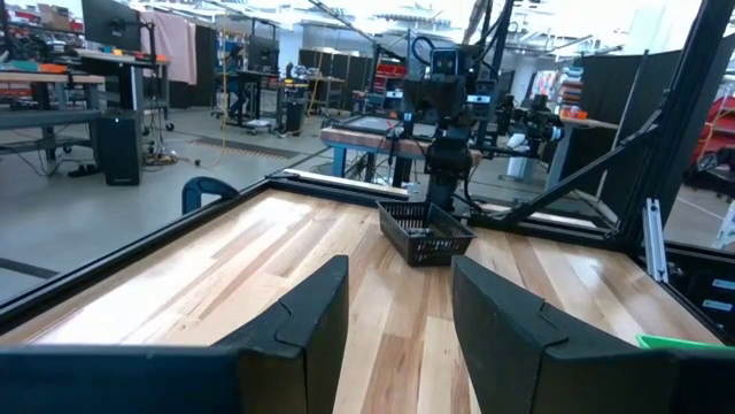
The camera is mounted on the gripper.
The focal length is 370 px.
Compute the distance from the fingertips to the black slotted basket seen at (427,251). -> 44.2 cm
